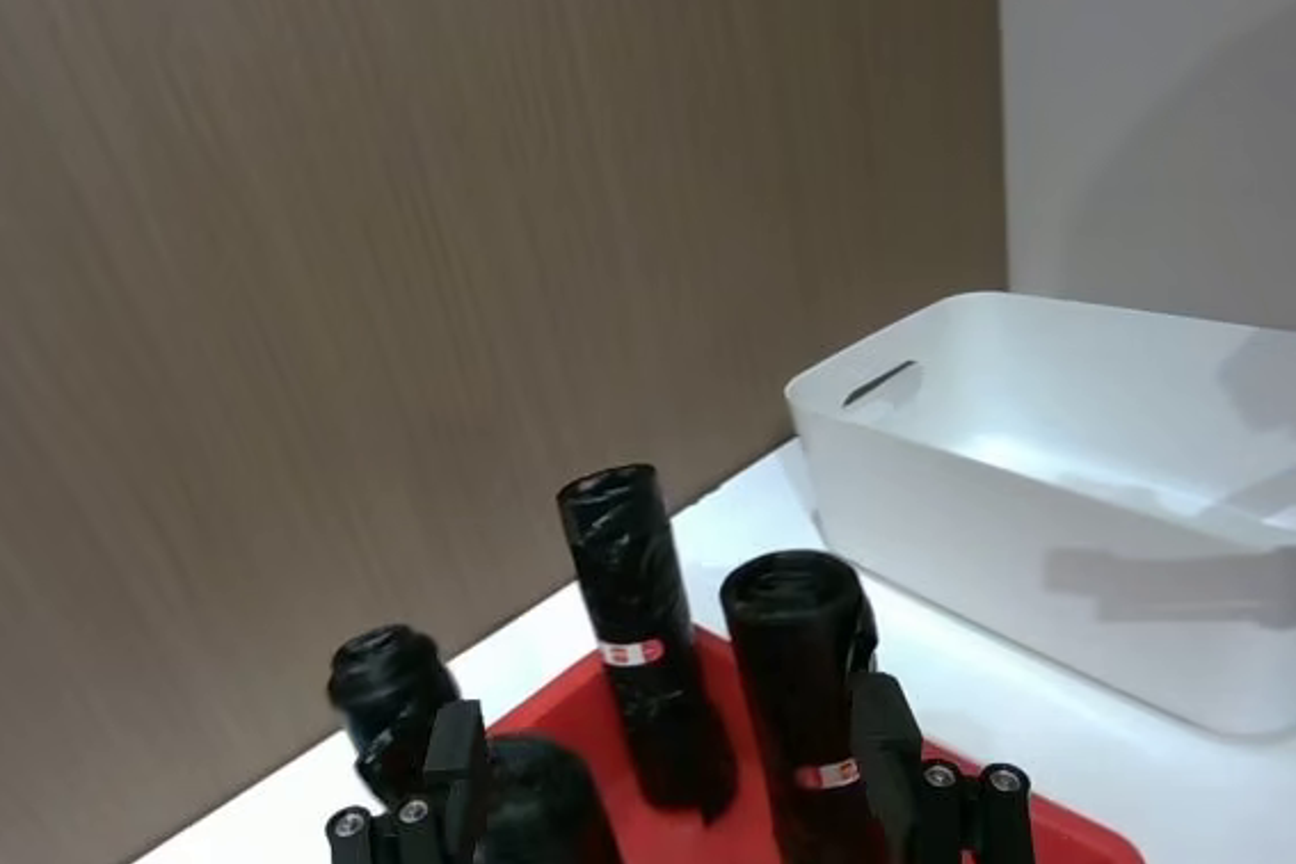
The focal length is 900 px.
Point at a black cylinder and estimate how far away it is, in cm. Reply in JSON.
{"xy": [616, 520], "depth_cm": 37.7}
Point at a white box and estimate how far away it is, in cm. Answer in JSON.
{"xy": [1144, 536], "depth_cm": 37.6}
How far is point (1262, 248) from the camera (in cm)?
69.9
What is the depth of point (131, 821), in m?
0.475
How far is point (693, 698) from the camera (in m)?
0.411
